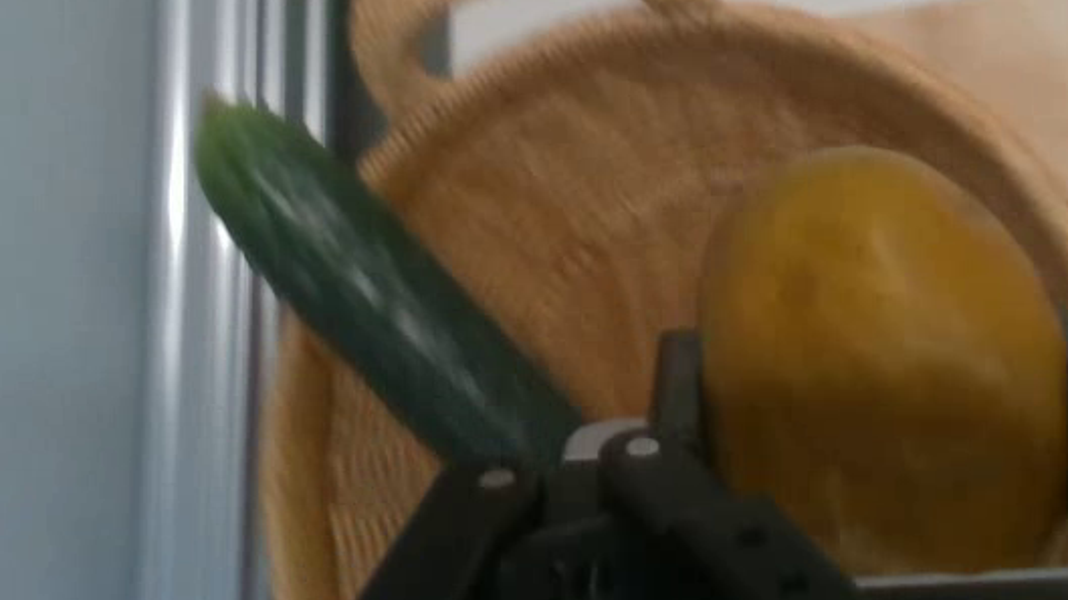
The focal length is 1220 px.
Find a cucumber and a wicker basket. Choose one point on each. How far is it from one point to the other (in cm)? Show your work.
Cucumber: at (334, 251), depth ~ 33.4 cm
Wicker basket: at (568, 174), depth ~ 40.3 cm
Gap across the image ~ 6.3 cm
Depth gap = 40.3 - 33.4 = 6.9 cm
Distance = sqrt(gap across the image**2 + depth gap**2) = sqrt(6.3**2 + 6.9**2) = 9.3 cm
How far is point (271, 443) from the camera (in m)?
0.377
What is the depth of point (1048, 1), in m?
0.361
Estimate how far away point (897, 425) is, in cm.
15.1
